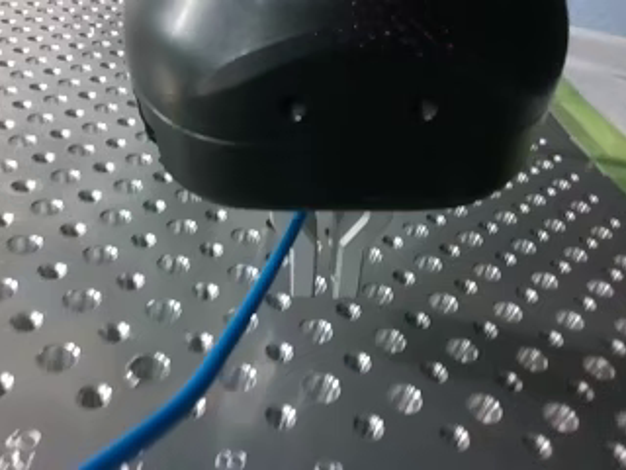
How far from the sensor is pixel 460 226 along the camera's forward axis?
0.22m

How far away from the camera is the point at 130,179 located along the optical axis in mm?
200

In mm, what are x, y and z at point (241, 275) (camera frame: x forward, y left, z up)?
(171, 21, -12)

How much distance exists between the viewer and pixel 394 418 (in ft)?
0.45

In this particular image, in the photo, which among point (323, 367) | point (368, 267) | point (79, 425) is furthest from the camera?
point (368, 267)

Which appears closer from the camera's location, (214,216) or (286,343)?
(286,343)

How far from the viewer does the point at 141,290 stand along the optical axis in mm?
155

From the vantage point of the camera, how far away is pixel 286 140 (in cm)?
8.2

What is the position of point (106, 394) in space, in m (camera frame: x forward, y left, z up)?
(0.125, 0.044, -0.034)

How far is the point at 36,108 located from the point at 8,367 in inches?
5.42

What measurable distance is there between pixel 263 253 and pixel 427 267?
2.15 inches

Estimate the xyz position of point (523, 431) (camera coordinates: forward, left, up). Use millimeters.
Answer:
(143, -50, -47)

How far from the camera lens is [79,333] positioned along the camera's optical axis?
0.14 meters

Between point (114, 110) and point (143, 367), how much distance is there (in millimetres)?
146

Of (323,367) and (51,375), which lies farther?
(323,367)

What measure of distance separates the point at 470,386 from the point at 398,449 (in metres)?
0.03

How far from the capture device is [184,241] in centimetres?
17.7

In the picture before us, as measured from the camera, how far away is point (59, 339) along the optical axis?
13.4 centimetres

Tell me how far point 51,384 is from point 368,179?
0.273 ft

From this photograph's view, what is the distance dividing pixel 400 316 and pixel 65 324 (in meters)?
0.09

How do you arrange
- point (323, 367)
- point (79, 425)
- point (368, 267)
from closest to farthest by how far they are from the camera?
point (79, 425), point (323, 367), point (368, 267)

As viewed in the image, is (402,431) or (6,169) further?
(6,169)

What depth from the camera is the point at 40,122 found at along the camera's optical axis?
0.743 feet
